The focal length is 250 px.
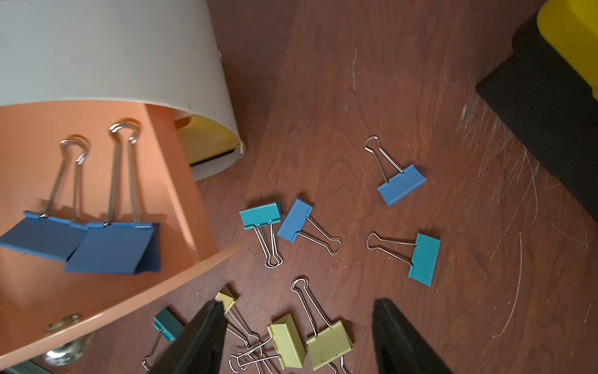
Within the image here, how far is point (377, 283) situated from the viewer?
1.060ft

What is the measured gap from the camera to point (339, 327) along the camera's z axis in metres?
0.32

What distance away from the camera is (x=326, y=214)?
333 mm

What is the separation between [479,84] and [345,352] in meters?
0.33

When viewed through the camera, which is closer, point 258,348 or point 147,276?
point 147,276

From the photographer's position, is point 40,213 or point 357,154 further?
point 357,154

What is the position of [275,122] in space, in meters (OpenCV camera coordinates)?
(-0.033, -0.083, 0.344)

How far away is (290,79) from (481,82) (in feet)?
0.76

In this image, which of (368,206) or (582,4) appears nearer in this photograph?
(582,4)

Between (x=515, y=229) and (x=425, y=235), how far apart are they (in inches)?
4.07

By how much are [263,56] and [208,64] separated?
159 millimetres

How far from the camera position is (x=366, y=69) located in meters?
0.33

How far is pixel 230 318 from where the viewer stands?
0.09m

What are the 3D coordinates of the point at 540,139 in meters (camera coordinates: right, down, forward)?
(0.250, -0.046, 0.259)

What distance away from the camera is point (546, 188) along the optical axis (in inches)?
11.56

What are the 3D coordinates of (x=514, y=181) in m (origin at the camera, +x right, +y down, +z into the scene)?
(0.255, -0.007, 0.299)

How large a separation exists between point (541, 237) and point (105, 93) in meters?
0.43

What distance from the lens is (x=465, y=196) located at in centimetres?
30.7

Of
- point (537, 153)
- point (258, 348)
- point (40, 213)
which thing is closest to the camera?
point (40, 213)

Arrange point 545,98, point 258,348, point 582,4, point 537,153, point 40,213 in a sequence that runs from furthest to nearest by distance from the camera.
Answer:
point 258,348 → point 537,153 → point 545,98 → point 40,213 → point 582,4

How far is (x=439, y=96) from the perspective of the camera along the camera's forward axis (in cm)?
31.1

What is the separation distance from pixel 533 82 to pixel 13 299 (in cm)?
45.0

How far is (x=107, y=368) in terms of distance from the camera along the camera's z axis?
0.38 m
